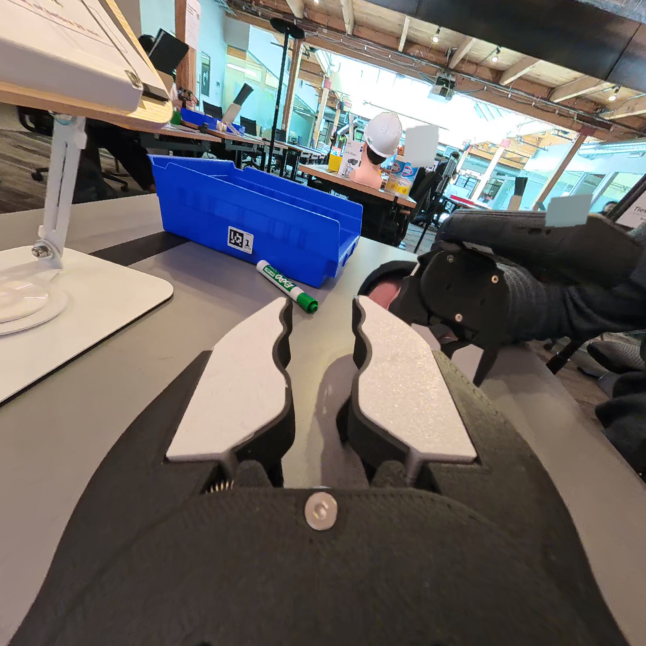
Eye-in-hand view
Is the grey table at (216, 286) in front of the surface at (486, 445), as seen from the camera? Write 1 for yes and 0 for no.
0

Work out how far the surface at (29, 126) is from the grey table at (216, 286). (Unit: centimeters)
313 centimeters

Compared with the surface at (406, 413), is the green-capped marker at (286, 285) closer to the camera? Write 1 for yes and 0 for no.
0

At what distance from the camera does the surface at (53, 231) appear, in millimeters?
251 millimeters

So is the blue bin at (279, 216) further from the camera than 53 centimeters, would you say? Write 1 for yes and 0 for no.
0

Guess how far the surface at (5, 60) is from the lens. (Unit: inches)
5 inches

